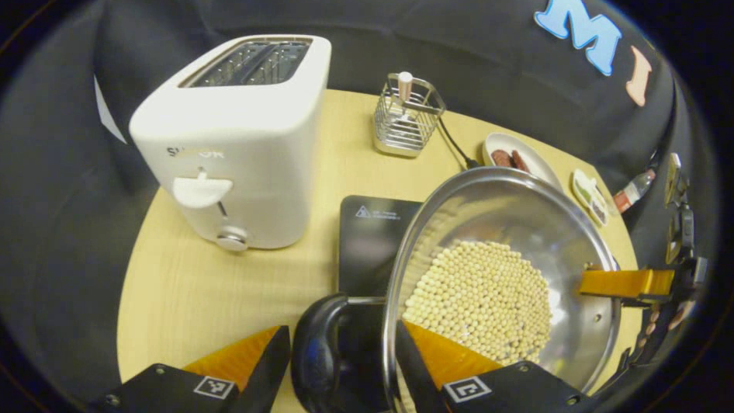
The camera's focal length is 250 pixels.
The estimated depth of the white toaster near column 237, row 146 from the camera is 4.2in.
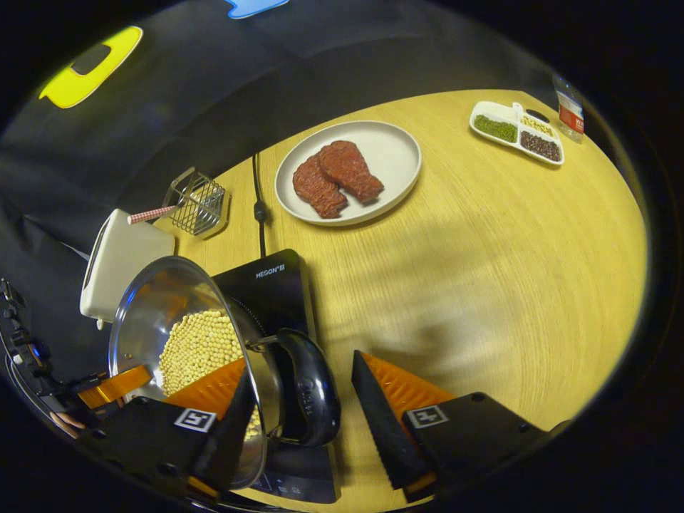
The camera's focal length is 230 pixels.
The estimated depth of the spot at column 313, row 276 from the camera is 10.1in.
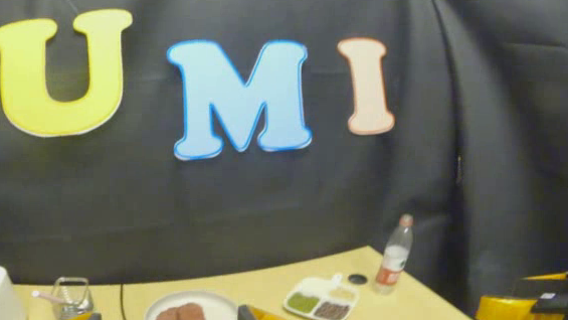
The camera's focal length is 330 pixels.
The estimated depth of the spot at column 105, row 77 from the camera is 20.8in.
